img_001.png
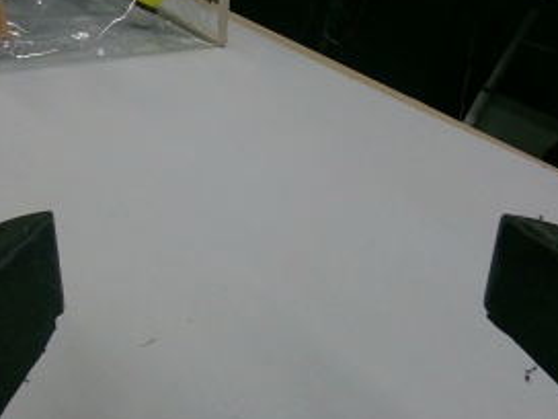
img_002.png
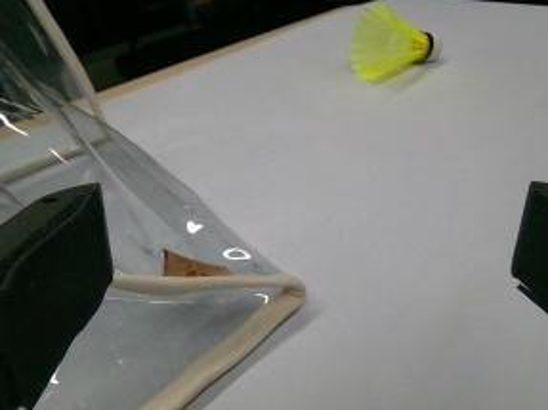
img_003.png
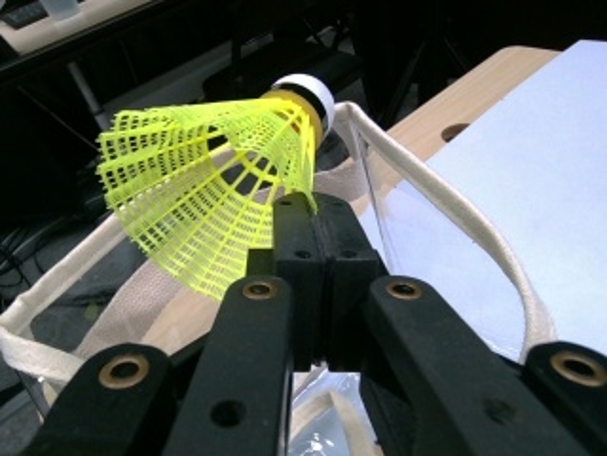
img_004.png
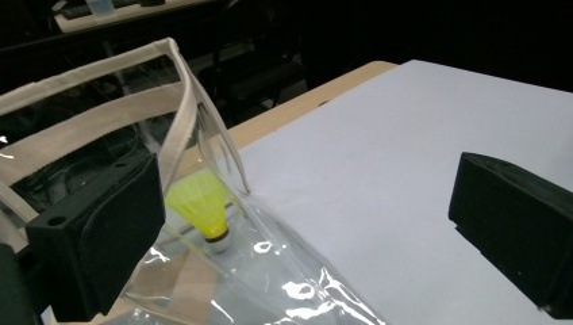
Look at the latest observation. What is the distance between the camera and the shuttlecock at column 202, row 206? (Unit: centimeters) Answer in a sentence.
Looking through the camera, the shuttlecock at column 202, row 206 is about 29.1 centimetres away.
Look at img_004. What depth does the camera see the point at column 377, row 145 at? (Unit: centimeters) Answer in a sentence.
The range from the camera to the point at column 377, row 145 is 43.0 centimetres.
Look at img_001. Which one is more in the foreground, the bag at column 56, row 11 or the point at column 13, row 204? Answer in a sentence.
For the bag at column 56, row 11 versus the point at column 13, row 204, closer to the camera is the point at column 13, row 204.
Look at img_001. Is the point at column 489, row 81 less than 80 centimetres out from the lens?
nope
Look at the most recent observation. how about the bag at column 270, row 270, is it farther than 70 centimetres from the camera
nope
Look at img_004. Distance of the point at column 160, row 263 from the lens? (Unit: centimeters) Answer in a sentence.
By my estimate, the point at column 160, row 263 is 28.9 centimetres from the camera.
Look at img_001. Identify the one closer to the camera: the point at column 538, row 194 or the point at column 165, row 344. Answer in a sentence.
Measured from the camera, the closer of the point at column 538, row 194 and the point at column 165, row 344 is the point at column 165, row 344.
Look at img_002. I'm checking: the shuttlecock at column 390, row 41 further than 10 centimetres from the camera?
yep
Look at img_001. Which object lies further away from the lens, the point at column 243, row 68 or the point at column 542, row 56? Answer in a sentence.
Of the point at column 243, row 68 and the point at column 542, row 56, the one farther from the camera is the point at column 542, row 56.
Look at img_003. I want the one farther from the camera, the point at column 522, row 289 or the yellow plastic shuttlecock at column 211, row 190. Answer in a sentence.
Between the point at column 522, row 289 and the yellow plastic shuttlecock at column 211, row 190, the more distant from the lens is the yellow plastic shuttlecock at column 211, row 190.
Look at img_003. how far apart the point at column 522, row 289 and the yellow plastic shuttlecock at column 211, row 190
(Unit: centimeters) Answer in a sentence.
The straight-line distance between the point at column 522, row 289 and the yellow plastic shuttlecock at column 211, row 190 is 11.4 centimetres.
